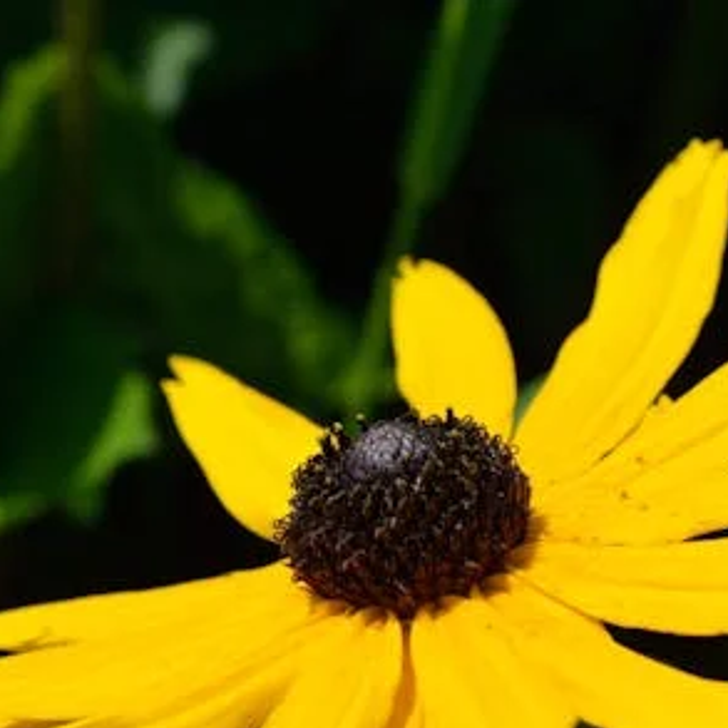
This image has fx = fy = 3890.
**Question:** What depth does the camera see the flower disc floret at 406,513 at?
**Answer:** Around 23 centimetres

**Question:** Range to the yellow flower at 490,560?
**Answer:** Around 23 centimetres

